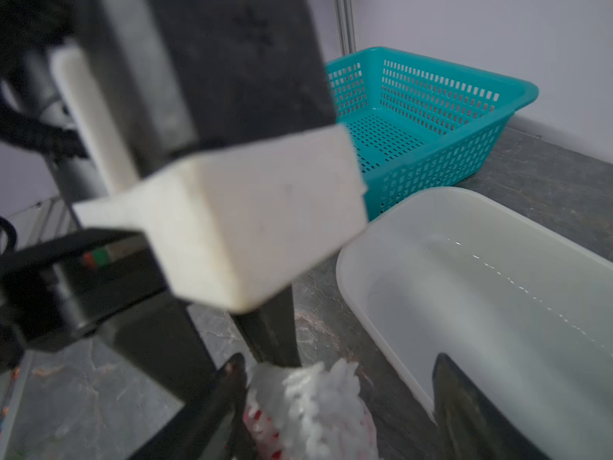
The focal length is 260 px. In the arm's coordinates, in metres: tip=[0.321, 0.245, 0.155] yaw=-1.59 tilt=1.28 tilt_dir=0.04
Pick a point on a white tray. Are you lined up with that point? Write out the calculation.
White tray: at (576, 344)
Spot straight below the gripper: (370, 441)
Offset right in the picture ≈ 0.163 m
Offset up in the picture ≈ 0.053 m
Picture right, in the arm's axes = (cos(yaw), sin(yaw)) = (cos(-1.59), sin(-1.59)) = (-0.019, -1.000)
Picture up, in the arm's axes = (-sin(yaw), cos(yaw)) = (1.000, -0.019)
Move = offset right × picture right + offset up × picture up = 0.163 × (-0.019, -1.000) + 0.053 × (1.000, -0.019) = (0.050, -0.164) m
Target = tip + move = (0.321, 0.245) + (0.050, -0.164) = (0.371, 0.081) m
Length of the move = √(0.050² + (-0.164)²) = 0.171 m
Lined up (within 0.02 m)? 0.171 ≥ 0.02, so no
